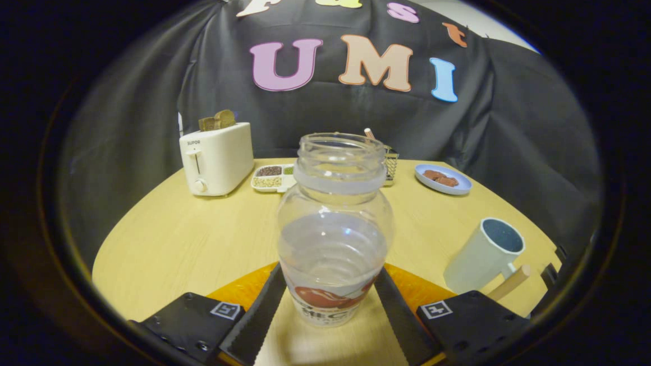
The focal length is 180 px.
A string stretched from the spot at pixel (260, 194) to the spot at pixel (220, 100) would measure 57.8 cm.
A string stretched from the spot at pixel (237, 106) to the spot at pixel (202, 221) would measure 59.0 cm.
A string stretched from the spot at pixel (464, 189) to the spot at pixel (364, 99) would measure 55.3 cm.
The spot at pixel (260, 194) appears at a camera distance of 40.1 cm.
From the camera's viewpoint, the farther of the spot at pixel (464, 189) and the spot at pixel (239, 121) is the spot at pixel (239, 121).
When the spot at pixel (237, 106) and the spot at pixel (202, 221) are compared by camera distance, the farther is the spot at pixel (237, 106).
